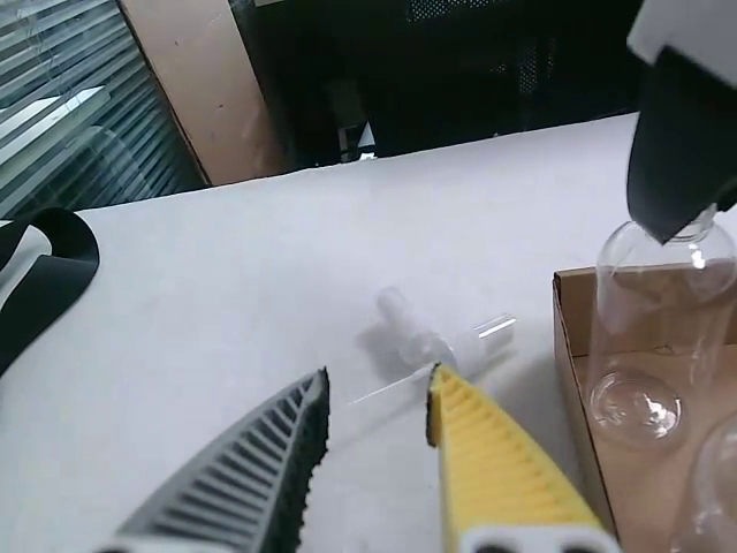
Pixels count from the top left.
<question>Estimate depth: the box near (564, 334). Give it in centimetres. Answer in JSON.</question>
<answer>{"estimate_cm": 21.9}</answer>
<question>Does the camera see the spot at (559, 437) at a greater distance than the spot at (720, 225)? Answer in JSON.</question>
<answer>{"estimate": false}</answer>
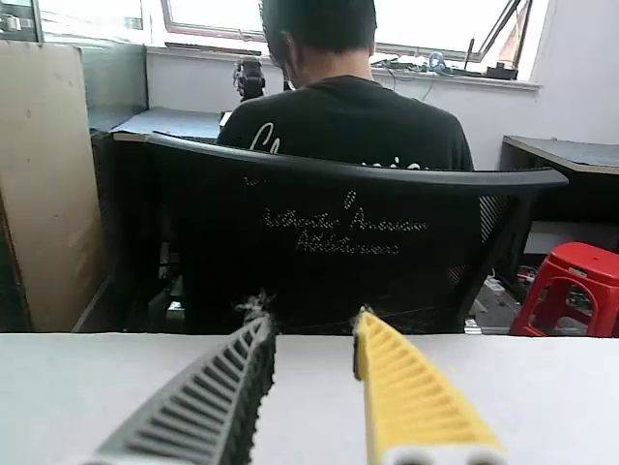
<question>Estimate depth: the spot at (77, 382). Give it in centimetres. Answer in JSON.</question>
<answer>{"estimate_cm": 40.2}</answer>
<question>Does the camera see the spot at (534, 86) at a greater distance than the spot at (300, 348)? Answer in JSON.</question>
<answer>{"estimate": true}</answer>
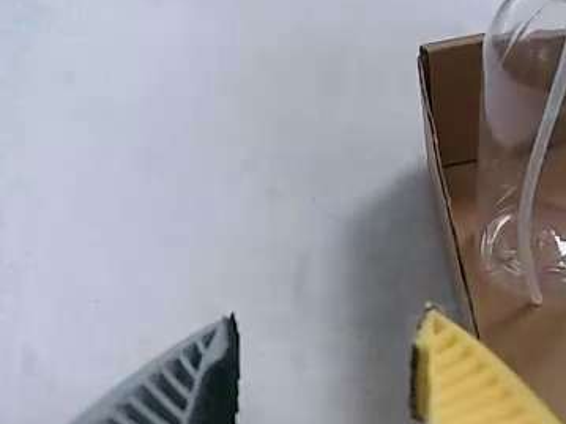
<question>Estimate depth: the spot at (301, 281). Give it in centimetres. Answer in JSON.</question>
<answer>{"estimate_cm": 30.1}</answer>
